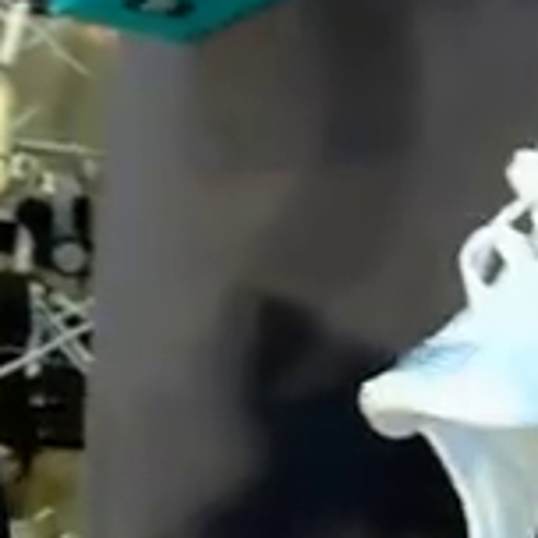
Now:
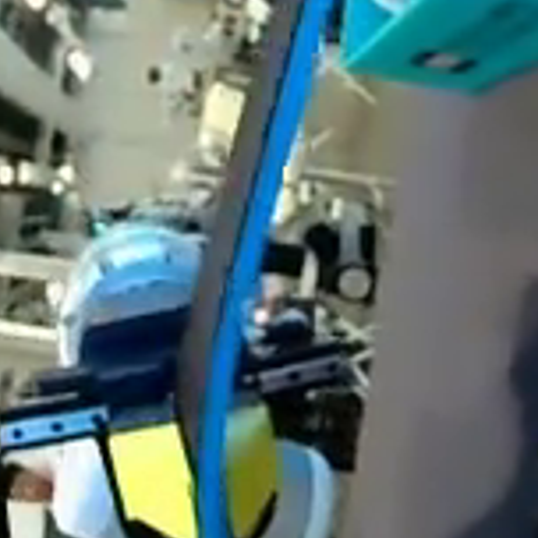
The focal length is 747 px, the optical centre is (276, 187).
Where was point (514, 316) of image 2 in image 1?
[238, 259]
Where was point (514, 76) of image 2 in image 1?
[232, 21]
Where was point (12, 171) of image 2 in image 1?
out of view
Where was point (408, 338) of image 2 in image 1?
[127, 295]
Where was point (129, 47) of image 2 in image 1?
out of view
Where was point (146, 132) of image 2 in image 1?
out of view
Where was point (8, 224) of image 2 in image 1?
out of view
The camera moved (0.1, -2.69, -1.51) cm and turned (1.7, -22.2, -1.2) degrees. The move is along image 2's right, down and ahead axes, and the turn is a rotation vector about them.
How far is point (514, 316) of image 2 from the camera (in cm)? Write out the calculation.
Match in image 1: (238, 259)
Lens distortion: too large to triangulate
Estimated depth ~ 59.8 cm
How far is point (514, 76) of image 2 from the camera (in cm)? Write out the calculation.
Match in image 1: (232, 21)
Lens distortion: too large to triangulate
Estimated depth ~ 65.5 cm
